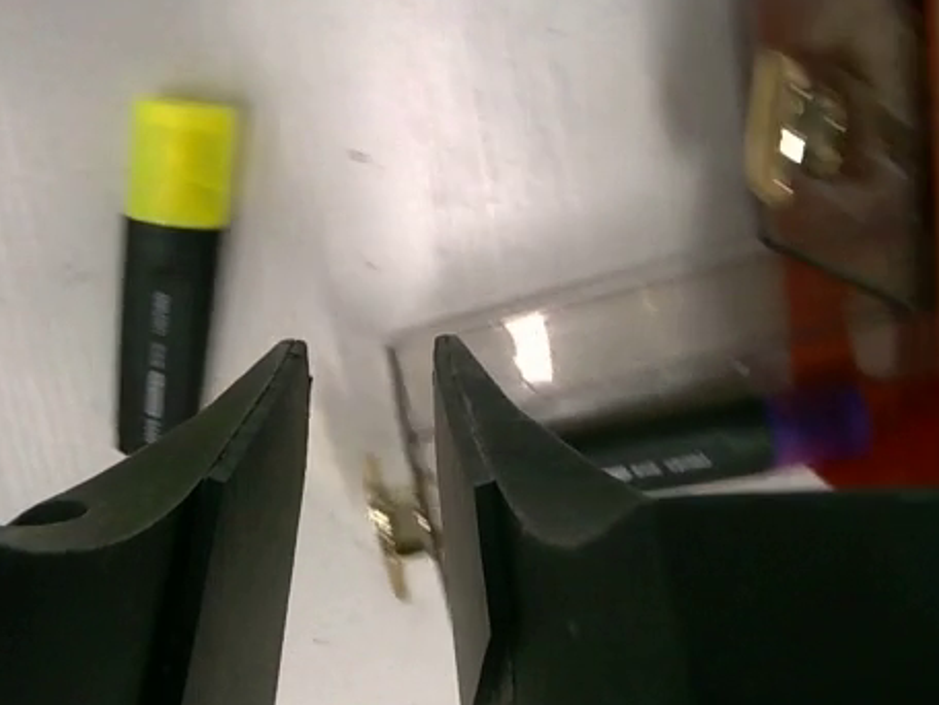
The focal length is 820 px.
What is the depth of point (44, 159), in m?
0.225
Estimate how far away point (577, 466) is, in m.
0.088
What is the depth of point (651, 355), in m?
0.264
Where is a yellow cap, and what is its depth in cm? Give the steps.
Location: (182, 141)
Endpoints: (177, 225), (187, 102)
Span in pixels = sqrt((187 - 177)^2 + (225 - 102)^2) = 123 px
Actual span: about 3.3 cm
Distance = focal length * actual span / span in pixels = 820 * 3.3 / 123 = 22.0 cm
